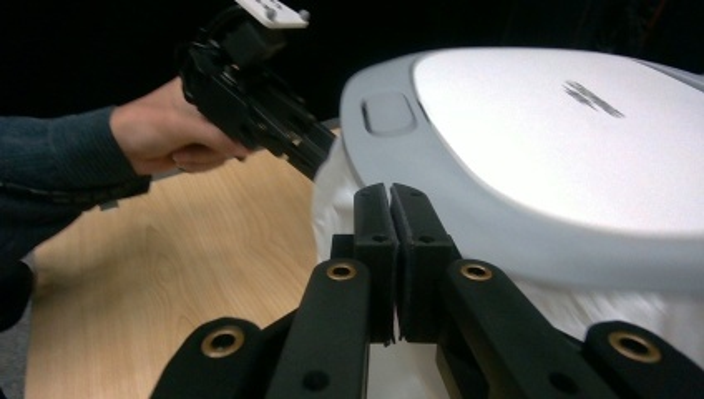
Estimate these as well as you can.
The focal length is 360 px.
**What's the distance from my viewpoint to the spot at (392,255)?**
78 mm.

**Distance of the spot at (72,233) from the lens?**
449 mm.

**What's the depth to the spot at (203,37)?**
266 mm.

